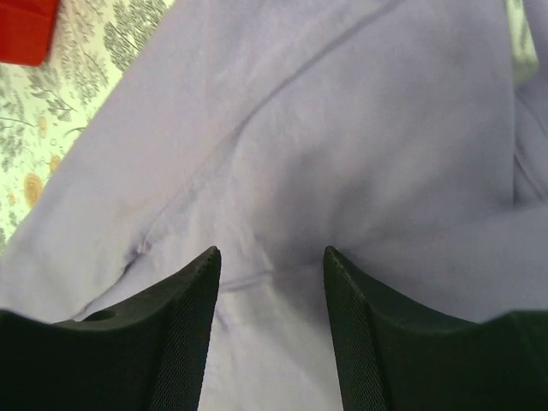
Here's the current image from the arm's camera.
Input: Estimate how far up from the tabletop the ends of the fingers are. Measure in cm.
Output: 1.9 cm
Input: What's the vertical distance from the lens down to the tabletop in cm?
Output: 14.0 cm
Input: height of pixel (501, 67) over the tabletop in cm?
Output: 0.0 cm
